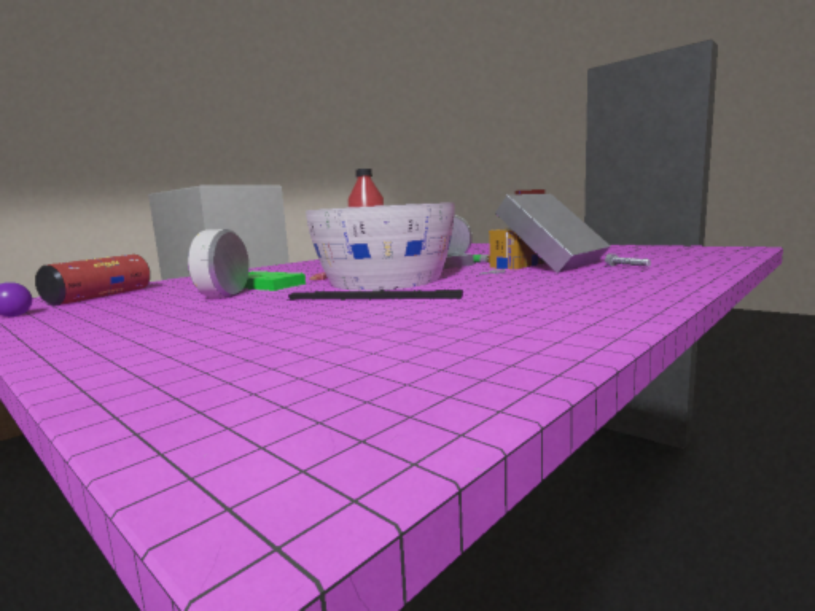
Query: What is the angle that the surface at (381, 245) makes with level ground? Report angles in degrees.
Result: 77 degrees
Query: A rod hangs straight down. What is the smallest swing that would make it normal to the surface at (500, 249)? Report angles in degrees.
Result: 90 degrees
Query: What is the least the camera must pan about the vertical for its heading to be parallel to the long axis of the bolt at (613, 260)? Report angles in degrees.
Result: 25 degrees
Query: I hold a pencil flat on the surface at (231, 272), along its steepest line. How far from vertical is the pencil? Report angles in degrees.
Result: 0 degrees
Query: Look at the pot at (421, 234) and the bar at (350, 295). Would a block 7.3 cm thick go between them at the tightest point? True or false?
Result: false
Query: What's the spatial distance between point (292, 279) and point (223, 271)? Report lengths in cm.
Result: 10.2 cm
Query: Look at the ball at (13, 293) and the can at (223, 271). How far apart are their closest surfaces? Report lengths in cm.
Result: 17.6 cm
